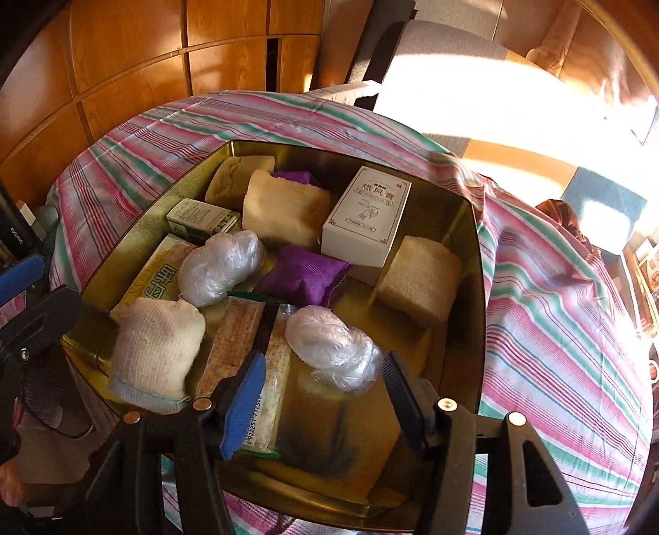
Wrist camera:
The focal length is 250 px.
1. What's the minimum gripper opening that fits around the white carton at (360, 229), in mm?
Approximately 51 millimetres.
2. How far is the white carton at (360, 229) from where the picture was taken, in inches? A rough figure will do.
Approximately 7 inches.
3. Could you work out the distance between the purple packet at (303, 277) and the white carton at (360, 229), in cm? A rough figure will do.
Approximately 5 centimetres.
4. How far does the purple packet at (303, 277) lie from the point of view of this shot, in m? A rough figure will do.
Approximately 0.17 metres.
